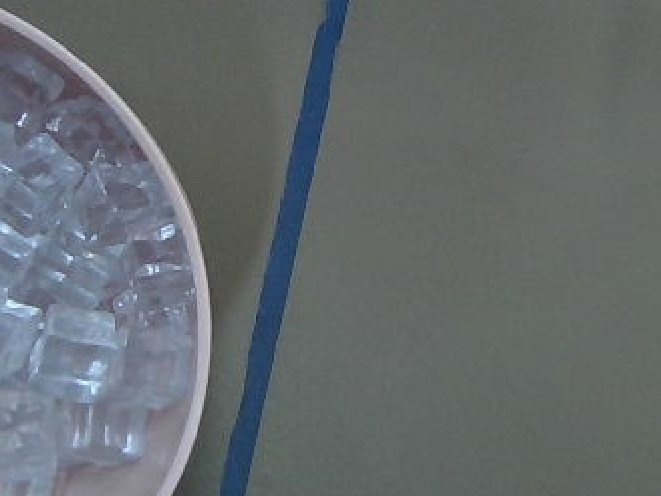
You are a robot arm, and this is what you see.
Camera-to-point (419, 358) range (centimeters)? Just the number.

36.3

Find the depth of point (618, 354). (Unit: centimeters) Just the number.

35.9

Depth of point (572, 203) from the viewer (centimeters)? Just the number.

35.1

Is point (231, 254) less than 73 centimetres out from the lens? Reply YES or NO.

YES

